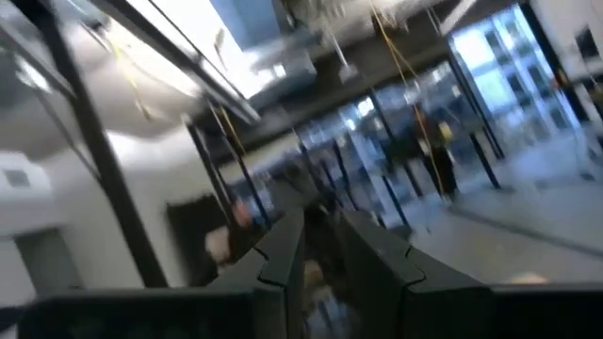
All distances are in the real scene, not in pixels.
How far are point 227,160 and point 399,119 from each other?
2606 mm

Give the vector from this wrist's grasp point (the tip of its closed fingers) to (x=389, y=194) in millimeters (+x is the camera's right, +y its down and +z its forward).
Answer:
(1277, 354, 4290)

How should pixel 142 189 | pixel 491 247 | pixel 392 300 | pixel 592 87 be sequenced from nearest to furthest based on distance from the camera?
pixel 392 300 < pixel 491 247 < pixel 592 87 < pixel 142 189

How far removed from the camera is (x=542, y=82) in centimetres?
401.4

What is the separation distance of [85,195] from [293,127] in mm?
2879

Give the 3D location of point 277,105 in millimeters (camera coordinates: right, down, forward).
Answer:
(-337, -941, 4622)

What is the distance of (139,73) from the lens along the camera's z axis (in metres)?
3.104

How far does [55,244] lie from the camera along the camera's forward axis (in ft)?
11.987

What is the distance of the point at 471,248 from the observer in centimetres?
294.1

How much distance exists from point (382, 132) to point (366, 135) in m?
0.226

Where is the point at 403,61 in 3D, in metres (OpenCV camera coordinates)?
(1.452, -1.494, 4.271)

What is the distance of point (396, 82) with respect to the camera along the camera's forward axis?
14.071 feet

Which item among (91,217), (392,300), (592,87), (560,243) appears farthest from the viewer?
(91,217)

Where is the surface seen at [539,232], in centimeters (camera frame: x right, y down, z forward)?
(207.9, 55.3, 263.2)

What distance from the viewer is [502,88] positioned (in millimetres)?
4110

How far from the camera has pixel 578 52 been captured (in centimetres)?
337.6

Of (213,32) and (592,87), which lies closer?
(213,32)

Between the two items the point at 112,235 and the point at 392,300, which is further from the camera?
the point at 112,235

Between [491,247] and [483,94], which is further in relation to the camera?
[483,94]

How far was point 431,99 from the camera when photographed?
165.83 inches

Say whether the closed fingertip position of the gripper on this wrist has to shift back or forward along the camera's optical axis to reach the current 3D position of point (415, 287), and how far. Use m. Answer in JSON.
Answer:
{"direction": "back", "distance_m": 0.051}

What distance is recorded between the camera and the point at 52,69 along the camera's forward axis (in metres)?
0.664

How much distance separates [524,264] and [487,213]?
1.259 meters

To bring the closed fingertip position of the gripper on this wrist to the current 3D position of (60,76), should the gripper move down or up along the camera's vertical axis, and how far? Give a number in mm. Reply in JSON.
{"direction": "up", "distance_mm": 221}

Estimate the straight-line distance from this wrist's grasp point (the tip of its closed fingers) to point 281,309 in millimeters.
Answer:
56

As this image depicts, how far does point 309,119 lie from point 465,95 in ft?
7.107

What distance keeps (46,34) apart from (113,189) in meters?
0.392
